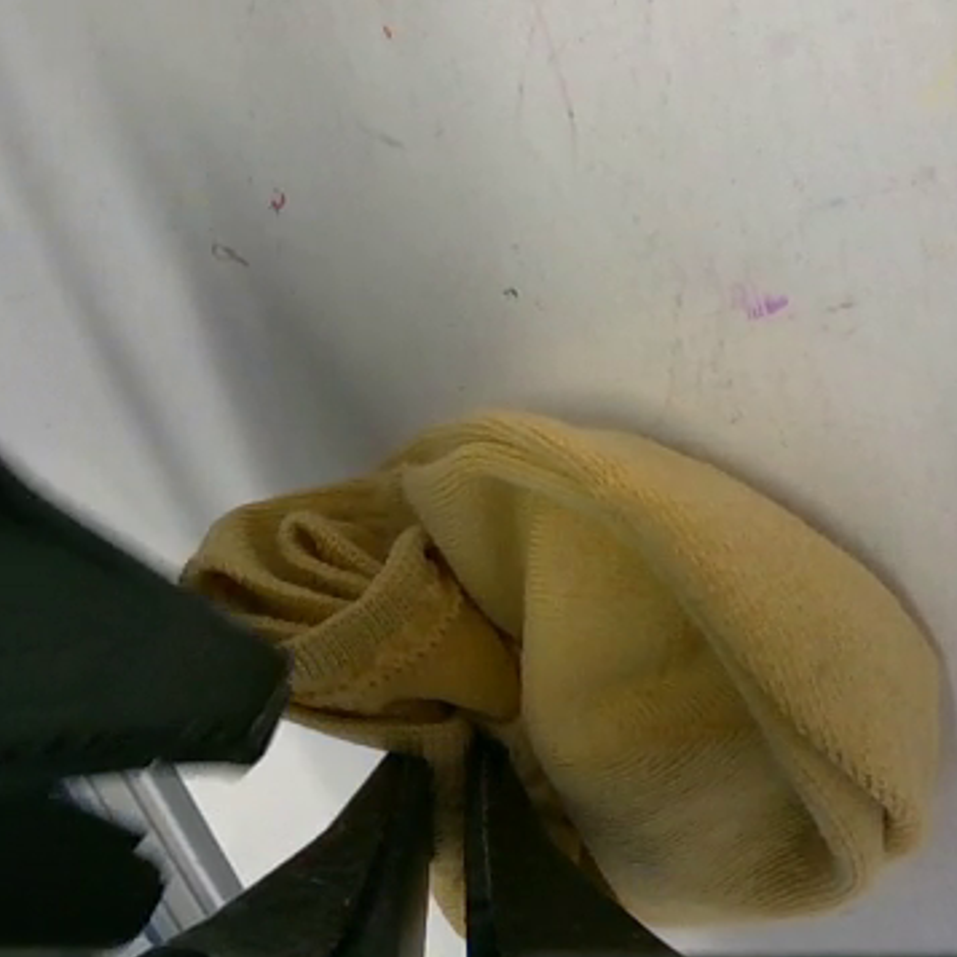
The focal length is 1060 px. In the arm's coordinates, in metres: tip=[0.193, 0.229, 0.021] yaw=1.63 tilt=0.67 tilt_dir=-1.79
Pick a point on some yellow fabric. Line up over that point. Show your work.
Yellow fabric: pixel (709, 690)
Going straight down, the gripper lands at: (507, 711)
Gap right in the image ≈ 0.035 m
Gap up in the image ≈ 0.034 m
Image right, in the arm's axes = (cos(yaw), sin(yaw)) = (cos(1.63), sin(1.63)) = (-0.059, 0.998)
Image up, in the arm's axes = (-sin(yaw), cos(yaw)) = (-0.998, -0.059)
Move = gap right * image right + gap up * image up = 0.035 * (-0.059, 0.998) + 0.034 * (-0.998, -0.059) = (-0.036, 0.033) m
Target = tip + move = (0.193, 0.229) + (-0.036, 0.033) = (0.157, 0.262) m
Distance to move = sqrt((-0.036)^2 + 0.033^2) = 0.049 m
Lined up before the move (within 0.02 m)? 0.049 >= 0.02, so no
